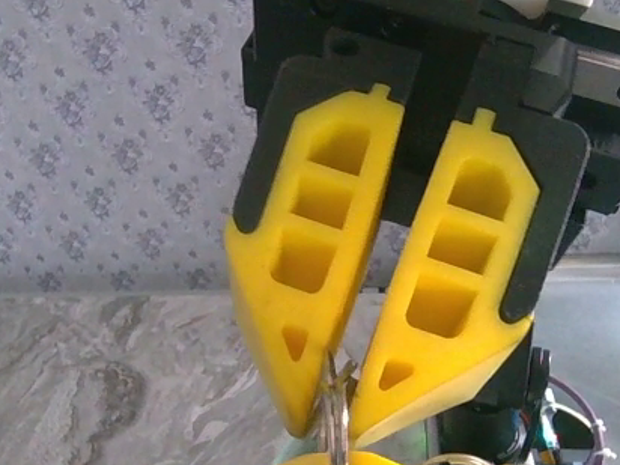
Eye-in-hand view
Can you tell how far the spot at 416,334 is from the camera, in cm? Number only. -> 10.3
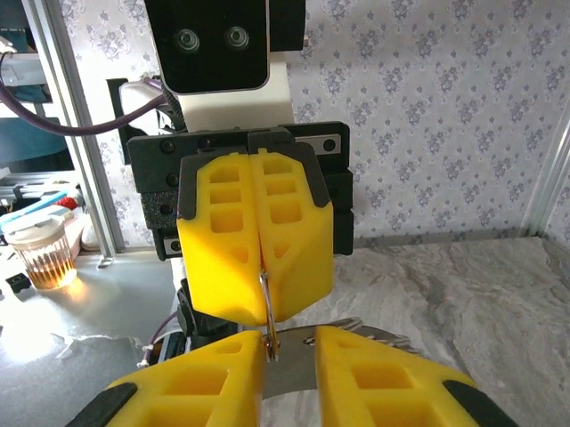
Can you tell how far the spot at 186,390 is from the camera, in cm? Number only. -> 7.2
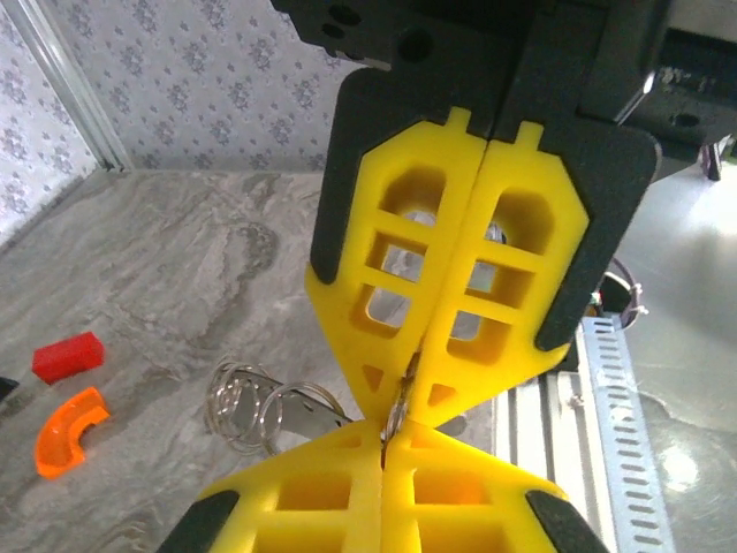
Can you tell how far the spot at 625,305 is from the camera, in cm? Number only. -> 48.9
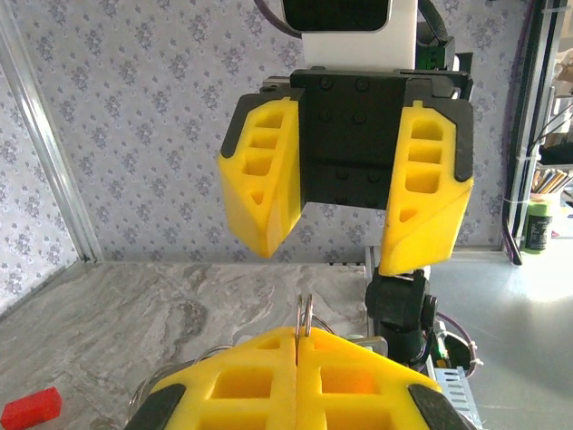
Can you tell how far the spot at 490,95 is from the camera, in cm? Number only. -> 64.7
